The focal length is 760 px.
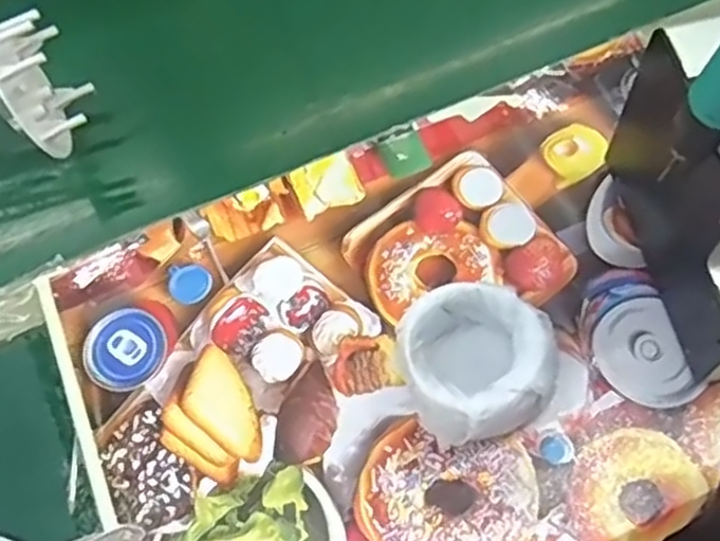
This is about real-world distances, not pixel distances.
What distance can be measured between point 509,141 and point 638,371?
20.0 cm

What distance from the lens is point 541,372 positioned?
439 mm

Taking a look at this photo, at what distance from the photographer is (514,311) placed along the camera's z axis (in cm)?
46.6

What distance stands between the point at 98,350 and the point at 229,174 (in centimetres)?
36.4

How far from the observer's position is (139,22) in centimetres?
76.6

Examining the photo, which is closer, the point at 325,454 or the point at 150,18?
the point at 325,454

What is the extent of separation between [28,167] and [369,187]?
11.93 inches

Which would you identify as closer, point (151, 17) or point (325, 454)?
point (325, 454)

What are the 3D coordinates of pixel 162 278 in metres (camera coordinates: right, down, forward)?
(-0.144, 0.007, 0.560)

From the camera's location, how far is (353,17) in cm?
80.5

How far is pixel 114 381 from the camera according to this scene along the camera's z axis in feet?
1.744

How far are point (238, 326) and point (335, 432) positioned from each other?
10.4cm

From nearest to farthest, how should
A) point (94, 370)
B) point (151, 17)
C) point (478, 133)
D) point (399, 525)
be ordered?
point (399, 525), point (94, 370), point (478, 133), point (151, 17)

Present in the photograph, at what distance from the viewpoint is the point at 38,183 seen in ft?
2.218

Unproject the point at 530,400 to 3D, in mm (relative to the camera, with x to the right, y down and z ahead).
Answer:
(101, 77, 443)

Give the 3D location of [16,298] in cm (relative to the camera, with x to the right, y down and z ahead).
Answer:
(-25.3, 2.1, 57.0)

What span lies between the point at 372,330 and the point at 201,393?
0.125m

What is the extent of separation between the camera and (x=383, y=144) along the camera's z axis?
1.949ft

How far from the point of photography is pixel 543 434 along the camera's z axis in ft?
1.606

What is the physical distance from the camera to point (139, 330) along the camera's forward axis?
0.545 meters

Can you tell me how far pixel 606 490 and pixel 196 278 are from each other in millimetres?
317

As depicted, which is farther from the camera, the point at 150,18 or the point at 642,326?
the point at 150,18

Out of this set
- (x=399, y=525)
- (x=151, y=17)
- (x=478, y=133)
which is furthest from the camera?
(x=151, y=17)
